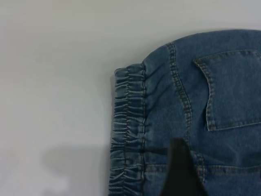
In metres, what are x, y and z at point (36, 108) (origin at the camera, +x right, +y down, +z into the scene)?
(-0.125, 0.010, 0.324)

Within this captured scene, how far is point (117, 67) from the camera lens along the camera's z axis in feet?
1.181

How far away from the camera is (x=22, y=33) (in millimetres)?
348

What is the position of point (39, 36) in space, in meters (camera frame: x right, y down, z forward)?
(-0.130, -0.090, 0.351)

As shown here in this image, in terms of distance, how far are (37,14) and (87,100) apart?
144mm

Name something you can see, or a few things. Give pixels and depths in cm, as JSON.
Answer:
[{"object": "waistband", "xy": [128, 135], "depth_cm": 32.1}]

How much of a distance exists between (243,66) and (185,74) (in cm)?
10.1

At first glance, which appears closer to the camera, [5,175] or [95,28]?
[5,175]

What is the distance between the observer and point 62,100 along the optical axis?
333 mm

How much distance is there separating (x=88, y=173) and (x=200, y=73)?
0.208 meters

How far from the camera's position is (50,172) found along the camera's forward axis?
0.306 m

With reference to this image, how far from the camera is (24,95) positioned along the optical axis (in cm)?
32.5

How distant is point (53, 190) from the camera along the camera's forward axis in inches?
11.88

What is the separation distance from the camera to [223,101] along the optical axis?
14.38 inches

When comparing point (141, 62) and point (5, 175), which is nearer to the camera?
point (5, 175)

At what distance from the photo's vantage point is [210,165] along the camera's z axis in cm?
31.1

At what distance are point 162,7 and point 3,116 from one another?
0.929 ft

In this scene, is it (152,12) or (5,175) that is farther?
(152,12)
